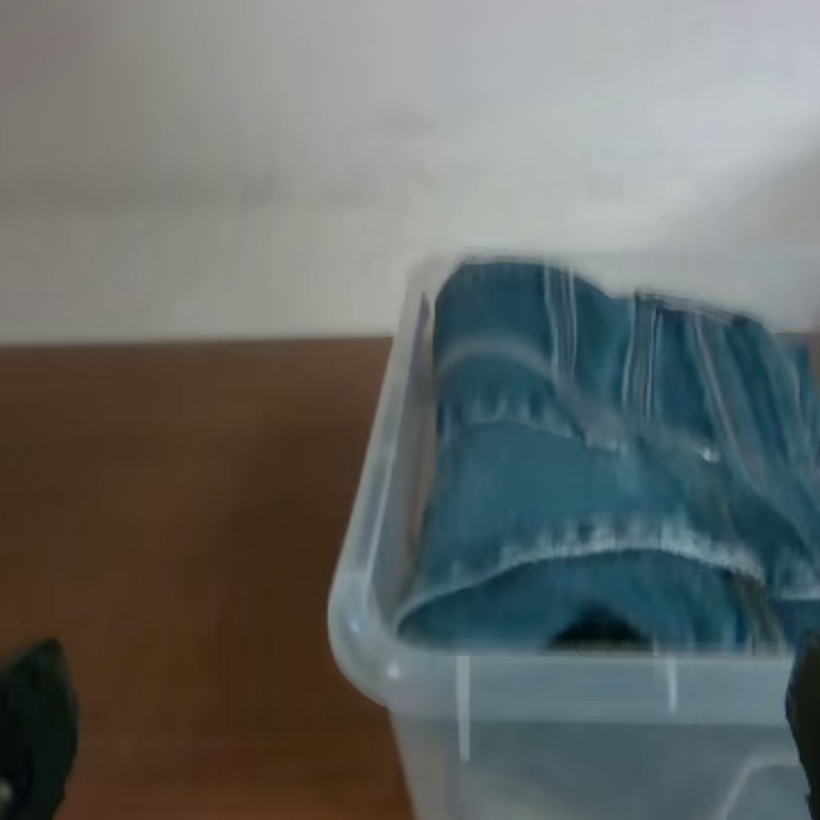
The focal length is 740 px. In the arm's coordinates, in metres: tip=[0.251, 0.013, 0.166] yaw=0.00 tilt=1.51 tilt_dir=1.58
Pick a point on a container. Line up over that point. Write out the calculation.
Container: at (488, 736)
Where the gripper would land: below the picture
Gap right in the picture: about 0.010 m
Gap up in the picture: about 0.056 m
Picture right, in the arm's axes = (cos(yaw), sin(yaw)) = (cos(0.00), sin(0.00)) = (1.000, 0.000)
Picture up, in the arm's axes = (-sin(yaw), cos(yaw)) = (0.000, 1.000)
Move = gap right * picture right + gap up * picture up = 0.010 * (1.000, 0.000) + 0.056 * (0.000, 1.000) = (0.010, 0.056) m
Goal = tip + move = (0.251, 0.013) + (0.010, 0.056) = (0.261, 0.069) m
Length of the move = sqrt(0.010^2 + 0.056^2) = 0.057 m
Already lined up (within 0.02 m)? 0.057 >= 0.02, so no
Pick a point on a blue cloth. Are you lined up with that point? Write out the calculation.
Blue cloth: at (641, 509)
Where the gripper would land: below the picture
Gap right in the picture: about 0.054 m
Gap up in the picture: about 0.099 m
Picture right, in the arm's axes = (cos(yaw), sin(yaw)) = (cos(0.00), sin(0.00)) = (1.000, 0.000)
Picture up, in the arm's axes = (-sin(yaw), cos(yaw)) = (0.000, 1.000)
Move = gap right * picture right + gap up * picture up = 0.054 * (1.000, 0.000) + 0.099 * (0.000, 1.000) = (0.054, 0.099) m
Goal = tip + move = (0.251, 0.013) + (0.054, 0.099) = (0.305, 0.112) m
Length of the move = sqrt(0.054^2 + 0.099^2) = 0.113 m
Lined up (within 0.02 m)? 0.113 >= 0.02, so no
